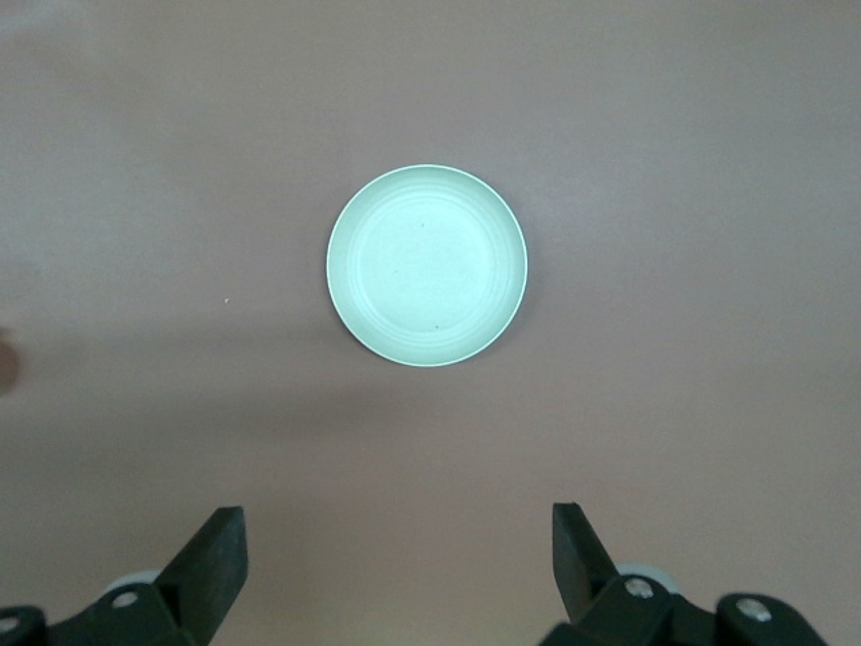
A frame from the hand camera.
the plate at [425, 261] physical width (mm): 225
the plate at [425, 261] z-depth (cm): 60.0
